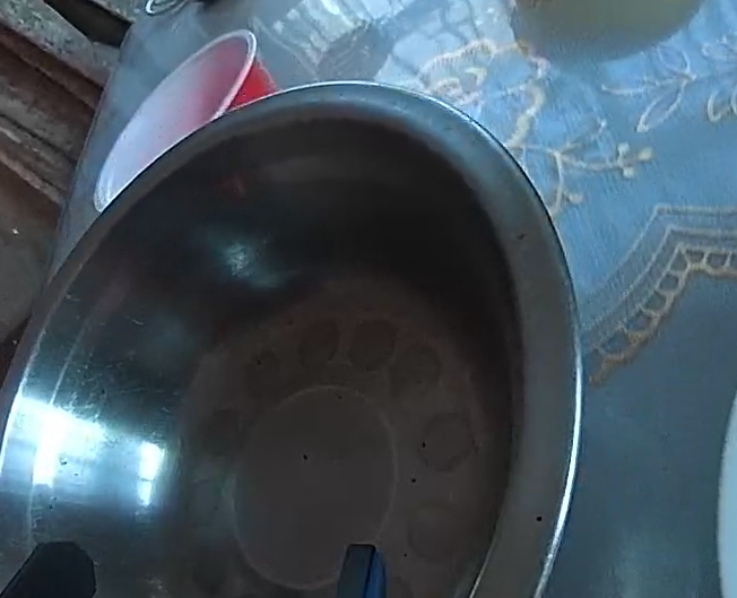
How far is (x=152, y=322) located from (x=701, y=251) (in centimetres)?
15.9

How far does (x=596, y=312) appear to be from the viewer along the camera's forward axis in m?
0.187

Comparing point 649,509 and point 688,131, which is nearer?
point 649,509

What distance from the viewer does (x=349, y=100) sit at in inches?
6.11

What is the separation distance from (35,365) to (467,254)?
135 millimetres

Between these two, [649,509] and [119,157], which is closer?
[649,509]

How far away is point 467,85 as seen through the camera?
28.2cm

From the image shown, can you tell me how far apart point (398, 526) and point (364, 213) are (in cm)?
7.5

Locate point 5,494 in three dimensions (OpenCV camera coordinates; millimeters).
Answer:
(-108, 54, 179)

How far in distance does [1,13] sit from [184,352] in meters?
0.935

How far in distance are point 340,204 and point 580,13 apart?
0.164 m

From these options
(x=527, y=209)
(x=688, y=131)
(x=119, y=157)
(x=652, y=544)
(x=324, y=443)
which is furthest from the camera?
(x=119, y=157)

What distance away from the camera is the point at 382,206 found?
0.163 meters

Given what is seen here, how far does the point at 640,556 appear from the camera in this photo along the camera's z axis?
0.143 m

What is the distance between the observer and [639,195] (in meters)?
0.198

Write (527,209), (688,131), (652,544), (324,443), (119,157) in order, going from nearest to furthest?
(527,209) < (652,544) < (324,443) < (688,131) < (119,157)

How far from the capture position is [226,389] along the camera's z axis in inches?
7.84

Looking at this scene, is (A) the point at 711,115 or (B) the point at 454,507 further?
(A) the point at 711,115

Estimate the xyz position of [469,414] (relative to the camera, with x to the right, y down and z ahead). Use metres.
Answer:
(0.023, 0.026, 0.157)

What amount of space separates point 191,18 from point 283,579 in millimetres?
586

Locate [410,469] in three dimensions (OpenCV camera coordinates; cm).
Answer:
(1.0, 4.0, 16.0)

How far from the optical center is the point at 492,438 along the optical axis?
0.495 feet

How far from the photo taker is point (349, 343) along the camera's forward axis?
18.2 cm
